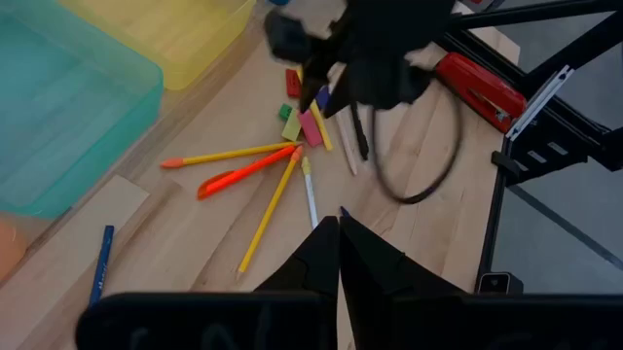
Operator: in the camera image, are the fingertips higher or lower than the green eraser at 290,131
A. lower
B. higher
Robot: A.
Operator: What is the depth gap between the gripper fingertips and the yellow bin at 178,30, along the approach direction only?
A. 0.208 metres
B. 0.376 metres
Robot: B.
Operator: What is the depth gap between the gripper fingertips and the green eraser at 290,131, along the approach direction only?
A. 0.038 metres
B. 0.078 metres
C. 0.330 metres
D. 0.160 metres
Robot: C.
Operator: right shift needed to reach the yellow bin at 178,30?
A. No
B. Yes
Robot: A.
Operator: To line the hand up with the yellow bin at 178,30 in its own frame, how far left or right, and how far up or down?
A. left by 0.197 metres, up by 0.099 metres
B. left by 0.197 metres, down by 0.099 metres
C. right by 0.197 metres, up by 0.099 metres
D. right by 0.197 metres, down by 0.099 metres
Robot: A.
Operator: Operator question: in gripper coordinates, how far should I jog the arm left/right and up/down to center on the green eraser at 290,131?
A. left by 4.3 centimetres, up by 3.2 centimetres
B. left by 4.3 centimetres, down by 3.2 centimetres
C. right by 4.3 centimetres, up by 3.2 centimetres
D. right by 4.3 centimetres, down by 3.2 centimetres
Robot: B.
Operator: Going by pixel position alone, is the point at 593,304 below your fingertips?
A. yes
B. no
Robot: A.
